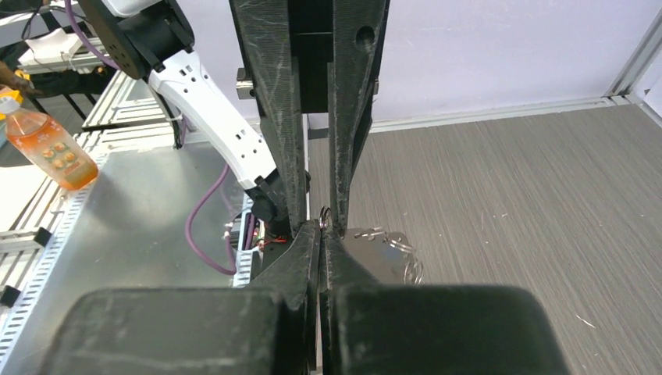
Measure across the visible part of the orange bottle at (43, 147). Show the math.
True size: about 8.3 cm
Opposite edges: (30, 161), (63, 128)
Apparent size = sqrt((63 - 30)^2 + (161 - 128)^2) = 47 px
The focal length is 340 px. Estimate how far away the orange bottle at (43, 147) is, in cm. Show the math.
Depth = focal length * true size / apparent size = 340 * 8.3 / 47 = 60.0 cm
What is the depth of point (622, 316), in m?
0.457
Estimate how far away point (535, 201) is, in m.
0.586
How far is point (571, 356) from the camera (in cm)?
43.3
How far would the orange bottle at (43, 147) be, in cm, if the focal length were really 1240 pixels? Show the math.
Depth = focal length * true size / apparent size = 1240 * 8.3 / 47 = 219.0 cm
